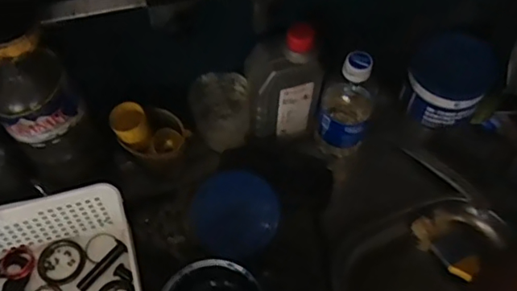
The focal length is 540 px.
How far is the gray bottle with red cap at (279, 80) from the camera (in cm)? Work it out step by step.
Edge pixels: (295, 23), (294, 137)
Physical span ~ 13.1 cm
Span in the image = sqrt((295 - 294)**2 + (137 - 23)**2) = 114 px
Depth = focal length * physical span / span in the image = 540 * 13.1 / 114 = 62.1 cm
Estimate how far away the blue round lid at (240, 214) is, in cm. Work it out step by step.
Edge pixels: (190, 214), (280, 214)
Physical span ~ 10.5 cm
Span in the image = 280 - 190 = 90 px
Depth = focal length * physical span / span in the image = 540 * 10.5 / 90 = 63.0 cm
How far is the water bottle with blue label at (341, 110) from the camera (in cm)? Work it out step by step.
Edge pixels: (363, 51), (330, 153)
Physical span ~ 12.7 cm
Span in the image = sqrt((363 - 330)**2 + (153 - 51)**2) = 107 px
Depth = focal length * physical span / span in the image = 540 * 12.7 / 107 = 64.1 cm
